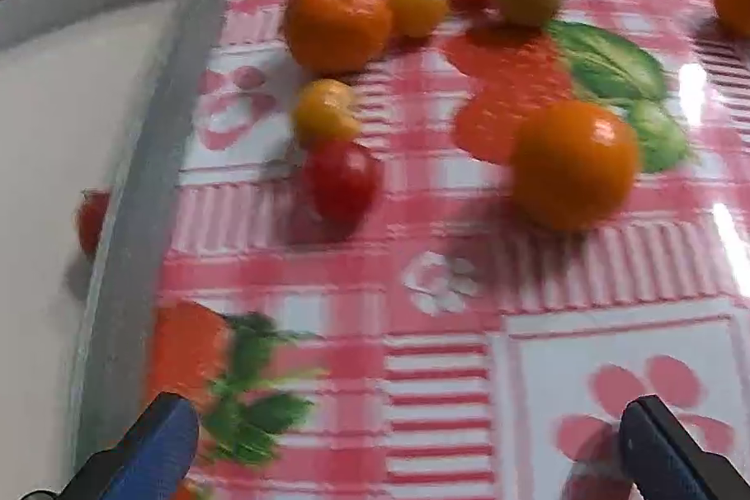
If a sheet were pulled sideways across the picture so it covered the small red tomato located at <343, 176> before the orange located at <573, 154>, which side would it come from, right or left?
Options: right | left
left
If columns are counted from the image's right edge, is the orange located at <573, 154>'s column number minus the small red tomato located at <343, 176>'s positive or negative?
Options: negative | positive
negative
